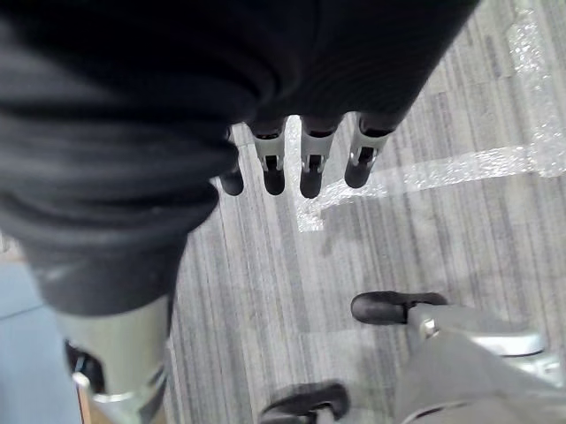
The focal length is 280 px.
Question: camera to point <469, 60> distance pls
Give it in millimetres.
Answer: About 555 millimetres

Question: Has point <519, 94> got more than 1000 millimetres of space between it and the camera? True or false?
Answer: False

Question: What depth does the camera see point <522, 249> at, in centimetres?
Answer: About 51.8 centimetres

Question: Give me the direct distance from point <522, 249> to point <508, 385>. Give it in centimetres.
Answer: About 41.4 centimetres

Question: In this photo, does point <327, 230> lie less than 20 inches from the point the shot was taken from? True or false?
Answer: False

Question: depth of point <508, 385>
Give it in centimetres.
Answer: About 22.3 centimetres

